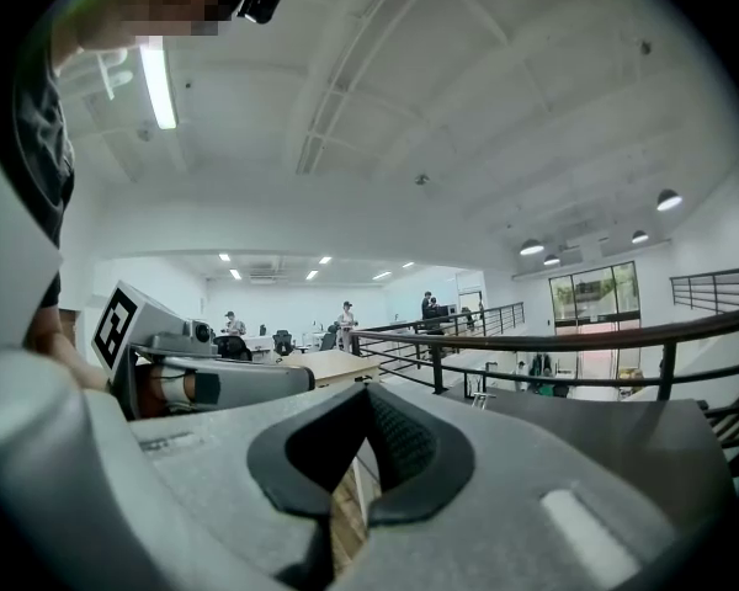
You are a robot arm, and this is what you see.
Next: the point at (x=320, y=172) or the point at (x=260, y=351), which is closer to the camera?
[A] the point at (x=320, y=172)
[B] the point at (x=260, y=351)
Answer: A
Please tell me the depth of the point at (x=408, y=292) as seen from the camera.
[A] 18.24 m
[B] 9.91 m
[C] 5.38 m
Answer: C
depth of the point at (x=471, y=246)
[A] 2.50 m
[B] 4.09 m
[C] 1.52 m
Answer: B
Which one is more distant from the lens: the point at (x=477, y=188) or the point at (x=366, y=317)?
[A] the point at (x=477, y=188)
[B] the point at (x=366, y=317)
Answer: B
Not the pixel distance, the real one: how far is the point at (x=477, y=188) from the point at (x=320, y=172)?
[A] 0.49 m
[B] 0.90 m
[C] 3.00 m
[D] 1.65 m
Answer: C
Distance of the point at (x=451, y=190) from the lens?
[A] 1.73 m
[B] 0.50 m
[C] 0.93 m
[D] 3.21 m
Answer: D
